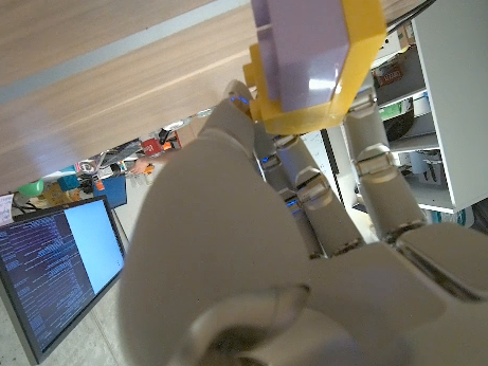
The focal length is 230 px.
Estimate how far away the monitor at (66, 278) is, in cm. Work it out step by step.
Actual size ≈ 36.4 cm
Opposite edges: (38, 212), (83, 316)
Apparent size = √((83 − 38)² + (316 − 212)²) = 113 px
Distance = focal length × actual size ÷ apparent size = 230 × 36.4 ÷ 113 = 74.1 cm
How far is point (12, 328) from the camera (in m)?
1.024
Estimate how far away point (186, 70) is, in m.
0.265
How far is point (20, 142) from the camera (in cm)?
26.8
